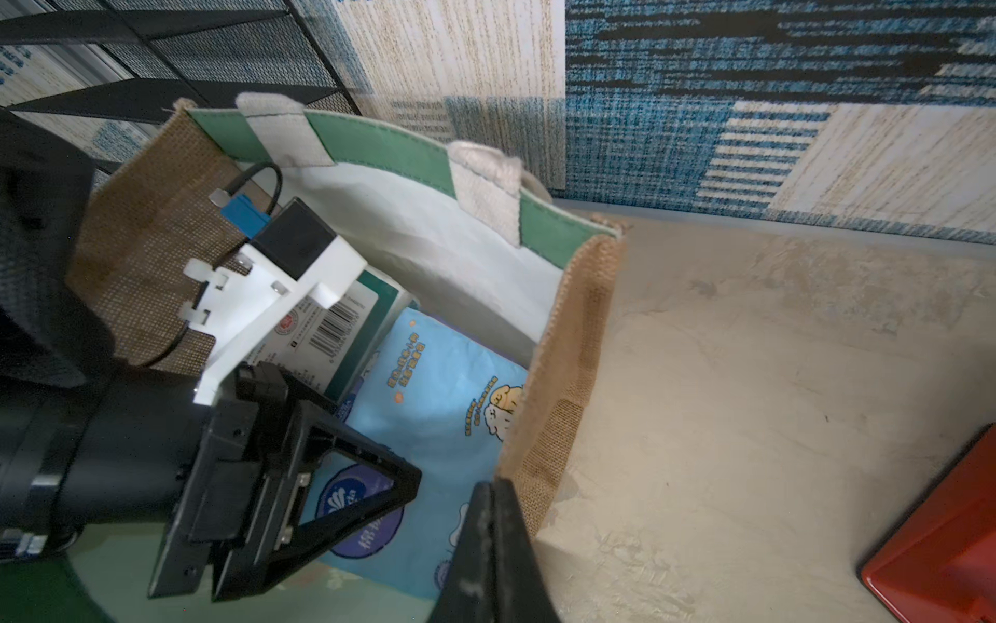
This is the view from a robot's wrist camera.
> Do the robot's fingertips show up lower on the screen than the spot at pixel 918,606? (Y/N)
N
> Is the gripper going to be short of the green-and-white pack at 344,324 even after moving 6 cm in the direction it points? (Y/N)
Y
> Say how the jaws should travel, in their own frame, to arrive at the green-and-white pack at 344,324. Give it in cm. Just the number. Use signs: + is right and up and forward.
[-10.1, -2.5, 14.1]
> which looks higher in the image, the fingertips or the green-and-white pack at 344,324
the green-and-white pack at 344,324
